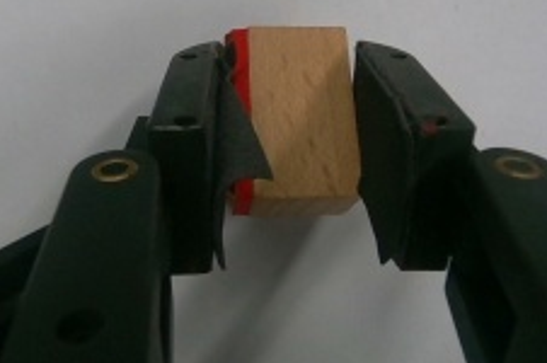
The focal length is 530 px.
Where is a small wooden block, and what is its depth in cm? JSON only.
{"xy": [301, 119], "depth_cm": 9.7}
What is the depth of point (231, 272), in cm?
10.9
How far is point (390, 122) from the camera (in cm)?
8.4
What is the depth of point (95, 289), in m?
0.06
